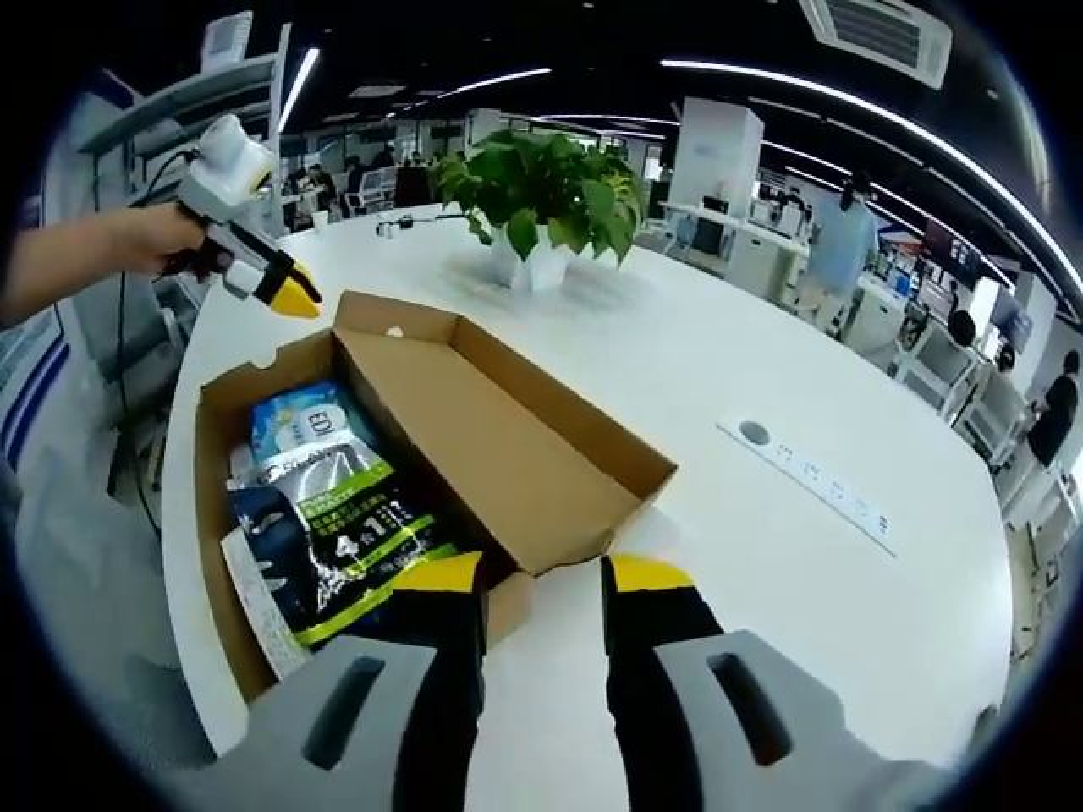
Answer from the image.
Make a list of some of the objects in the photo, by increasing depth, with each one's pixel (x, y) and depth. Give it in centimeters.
1. open cardboard box: [540, 479], 23.5 cm
2. blue plastic packet: [296, 418], 27.0 cm
3. potted green plant: [538, 200], 48.2 cm
4. white office chair: [376, 192], 399.8 cm

